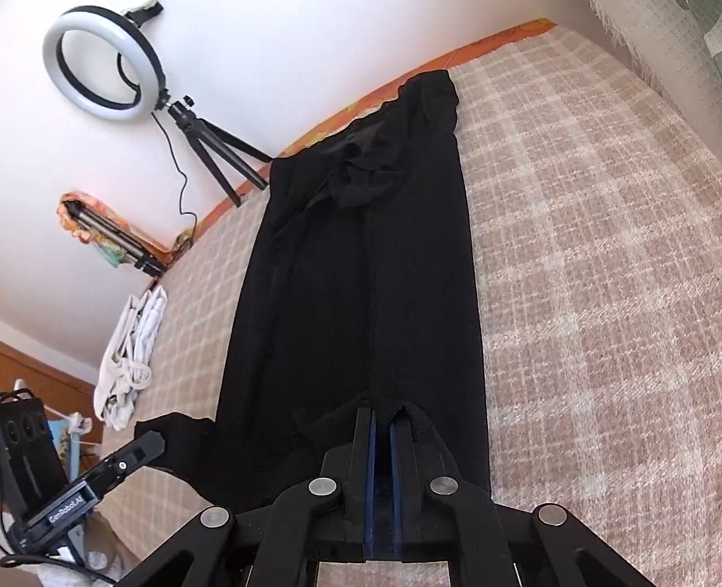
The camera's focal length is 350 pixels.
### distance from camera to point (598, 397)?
Around 125 mm

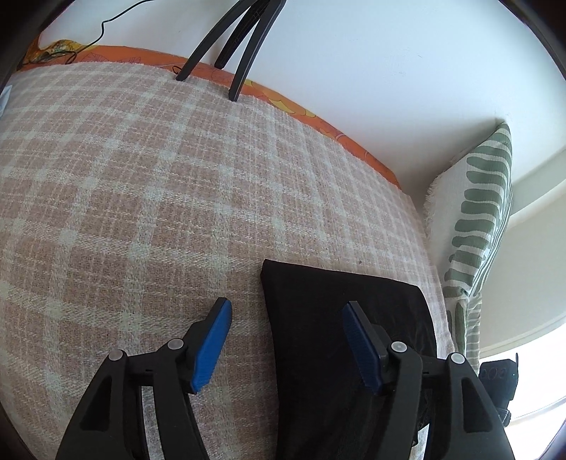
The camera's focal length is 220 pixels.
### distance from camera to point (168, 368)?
Around 58 mm

